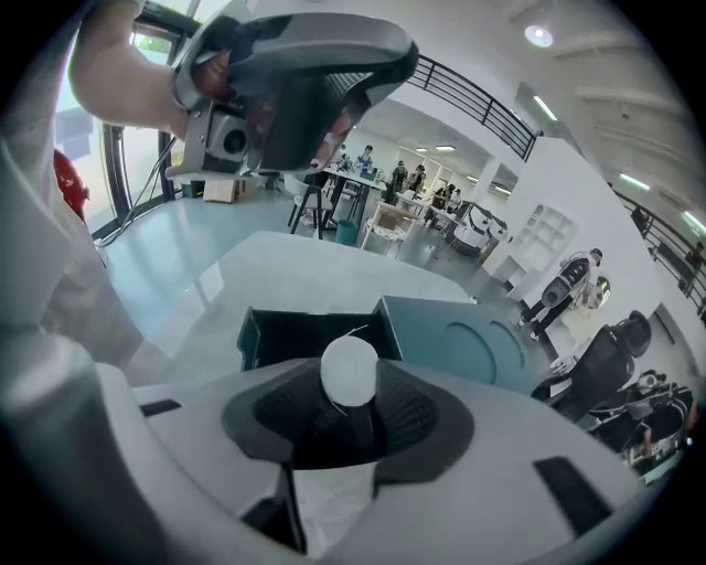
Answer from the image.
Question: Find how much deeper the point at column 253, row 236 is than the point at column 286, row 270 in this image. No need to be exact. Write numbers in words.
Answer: Five centimetres

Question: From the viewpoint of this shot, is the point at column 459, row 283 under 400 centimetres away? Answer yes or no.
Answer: Yes

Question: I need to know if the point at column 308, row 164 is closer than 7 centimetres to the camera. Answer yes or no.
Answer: No

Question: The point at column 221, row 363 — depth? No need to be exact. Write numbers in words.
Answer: Fifteen centimetres

